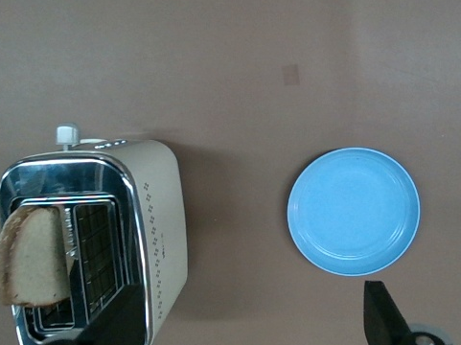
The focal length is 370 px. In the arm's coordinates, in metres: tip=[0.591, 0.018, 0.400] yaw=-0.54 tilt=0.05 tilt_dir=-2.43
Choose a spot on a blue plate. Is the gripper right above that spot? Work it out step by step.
Blue plate: at (355, 199)
Spot straight below the gripper: (277, 154)
Gap right in the picture ≈ 0.117 m
Gap up in the picture ≈ -0.071 m
Picture right, in the arm's axes = (cos(yaw), sin(yaw)) = (cos(-0.54), sin(-0.54)) = (0.858, -0.514)
Picture up, in the arm's axes = (-sin(yaw), cos(yaw)) = (0.514, 0.858)
Move = gap right × picture right + gap up × picture up = 0.117 × (0.858, -0.514) + (-0.071) × (0.514, 0.858) = (0.064, -0.121) m
New position = tip + move = (0.591, 0.018) + (0.064, -0.121) = (0.655, -0.103) m
Length of the move = √(0.064² + (-0.121)²) = 0.137 m
Lined up (within 0.02 m)? 0.137 ≥ 0.02, so no
